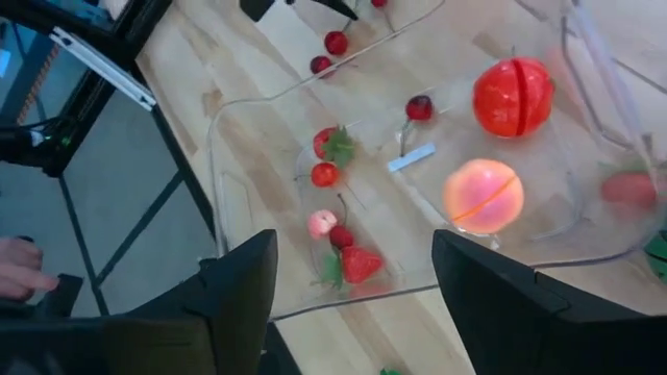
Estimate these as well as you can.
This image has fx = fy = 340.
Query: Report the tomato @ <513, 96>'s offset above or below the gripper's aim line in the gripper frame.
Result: 3.3cm up
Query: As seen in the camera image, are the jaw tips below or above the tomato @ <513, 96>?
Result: below
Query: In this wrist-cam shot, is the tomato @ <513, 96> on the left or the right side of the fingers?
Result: right
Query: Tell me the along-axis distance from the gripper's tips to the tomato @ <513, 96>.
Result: roughly 13.2cm
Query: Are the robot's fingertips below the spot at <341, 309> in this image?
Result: no
